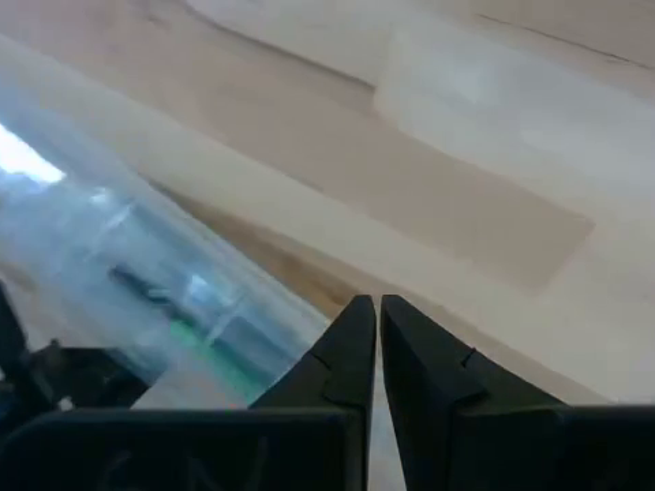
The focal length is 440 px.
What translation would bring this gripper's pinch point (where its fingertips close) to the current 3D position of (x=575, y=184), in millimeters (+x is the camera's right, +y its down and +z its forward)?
(73, -40, 45)

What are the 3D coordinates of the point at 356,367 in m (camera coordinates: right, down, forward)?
(0.005, 0.019, 0.069)

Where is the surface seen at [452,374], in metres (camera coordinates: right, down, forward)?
(0.019, 0.019, 0.067)

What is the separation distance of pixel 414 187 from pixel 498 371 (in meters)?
0.125

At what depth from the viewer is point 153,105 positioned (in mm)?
227

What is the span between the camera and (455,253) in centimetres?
19.1

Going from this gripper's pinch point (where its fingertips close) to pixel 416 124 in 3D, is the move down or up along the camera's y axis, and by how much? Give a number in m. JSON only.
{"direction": "up", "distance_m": 0.065}

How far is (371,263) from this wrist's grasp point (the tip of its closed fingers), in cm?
10.7

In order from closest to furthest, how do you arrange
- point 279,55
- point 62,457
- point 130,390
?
1. point 62,457
2. point 279,55
3. point 130,390

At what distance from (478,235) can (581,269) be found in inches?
1.62

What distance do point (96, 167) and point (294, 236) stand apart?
0.446ft

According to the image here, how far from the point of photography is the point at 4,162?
0.316m

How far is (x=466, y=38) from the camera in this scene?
147mm

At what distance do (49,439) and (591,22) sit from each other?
0.525ft

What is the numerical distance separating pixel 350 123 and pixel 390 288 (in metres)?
0.082

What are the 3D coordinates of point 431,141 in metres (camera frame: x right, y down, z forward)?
(0.040, -0.040, 0.170)

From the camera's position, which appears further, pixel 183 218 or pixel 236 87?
pixel 183 218

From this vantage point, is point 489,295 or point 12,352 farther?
point 12,352

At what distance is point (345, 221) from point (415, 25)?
89 mm

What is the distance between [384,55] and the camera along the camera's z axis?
0.162 metres

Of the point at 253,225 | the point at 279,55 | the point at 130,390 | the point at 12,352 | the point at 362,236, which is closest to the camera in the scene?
the point at 279,55

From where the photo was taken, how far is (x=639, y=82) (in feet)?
0.428

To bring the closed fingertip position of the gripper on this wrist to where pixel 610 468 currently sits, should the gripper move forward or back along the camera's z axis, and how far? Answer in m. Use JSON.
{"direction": "back", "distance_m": 0.074}

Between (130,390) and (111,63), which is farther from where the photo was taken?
(130,390)

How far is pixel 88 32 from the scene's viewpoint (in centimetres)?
22.2

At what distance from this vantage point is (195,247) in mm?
267

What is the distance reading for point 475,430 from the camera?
0.054 metres
